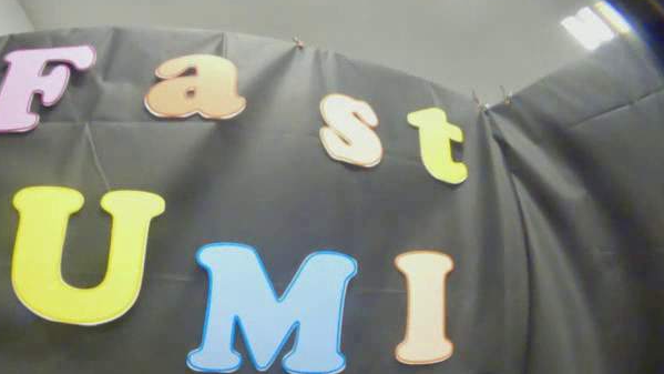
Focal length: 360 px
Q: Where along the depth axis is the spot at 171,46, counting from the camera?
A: ~84.3 cm
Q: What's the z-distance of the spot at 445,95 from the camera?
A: ~124.4 cm
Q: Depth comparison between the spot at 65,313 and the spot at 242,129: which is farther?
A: the spot at 242,129
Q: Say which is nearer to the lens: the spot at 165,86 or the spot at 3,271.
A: the spot at 3,271
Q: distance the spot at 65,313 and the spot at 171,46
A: ~81.7 cm
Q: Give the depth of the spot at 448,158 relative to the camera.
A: ~108.8 cm
